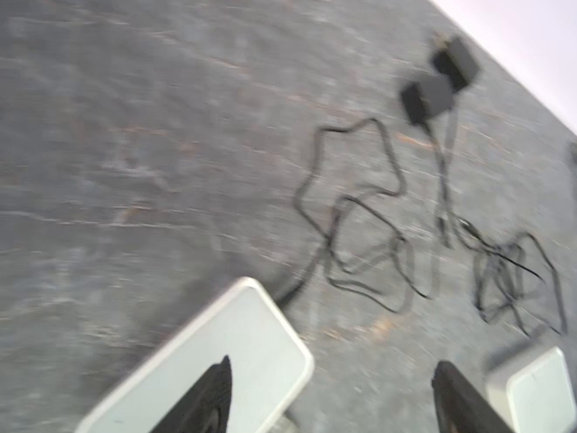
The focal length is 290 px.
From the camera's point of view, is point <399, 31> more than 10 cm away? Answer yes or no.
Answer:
Yes
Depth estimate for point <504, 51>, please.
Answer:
Somewhere near 37.5 cm.
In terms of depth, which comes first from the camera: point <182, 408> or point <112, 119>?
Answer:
That's point <182, 408>.
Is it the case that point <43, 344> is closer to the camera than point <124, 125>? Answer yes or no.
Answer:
Yes
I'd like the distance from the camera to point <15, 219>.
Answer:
Point <15, 219> sits about 17.0 cm away.
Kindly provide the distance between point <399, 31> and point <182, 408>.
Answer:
Around 35.7 cm.
